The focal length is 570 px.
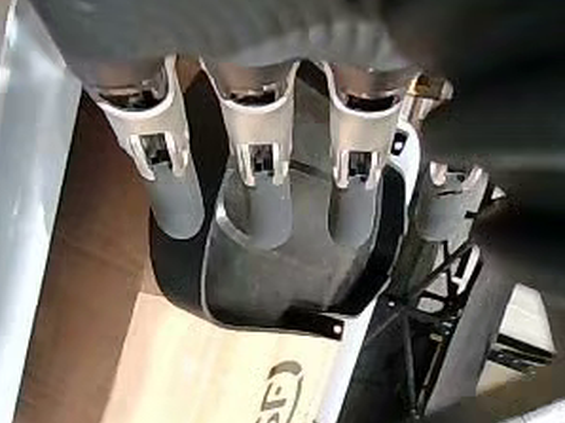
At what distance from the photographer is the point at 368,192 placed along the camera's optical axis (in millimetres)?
162

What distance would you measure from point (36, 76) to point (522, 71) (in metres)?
0.207

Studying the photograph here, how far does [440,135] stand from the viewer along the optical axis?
0.231 ft

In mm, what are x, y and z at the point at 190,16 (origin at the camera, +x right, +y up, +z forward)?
(-13, 27, 91)

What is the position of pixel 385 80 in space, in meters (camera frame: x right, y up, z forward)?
(0.021, 0.025, 0.121)

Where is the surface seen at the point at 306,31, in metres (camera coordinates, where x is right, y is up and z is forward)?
(0.004, 0.025, 0.089)

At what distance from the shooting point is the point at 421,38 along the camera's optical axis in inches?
2.77

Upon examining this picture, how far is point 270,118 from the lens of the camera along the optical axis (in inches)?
5.90

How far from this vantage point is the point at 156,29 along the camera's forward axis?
0.310 feet

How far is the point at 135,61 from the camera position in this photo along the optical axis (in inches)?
4.25

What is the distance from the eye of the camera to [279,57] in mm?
98

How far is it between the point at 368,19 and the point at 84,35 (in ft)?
0.150

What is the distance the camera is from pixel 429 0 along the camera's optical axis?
6.5 centimetres

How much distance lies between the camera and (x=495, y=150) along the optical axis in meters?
0.061

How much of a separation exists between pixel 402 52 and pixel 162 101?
0.072 m
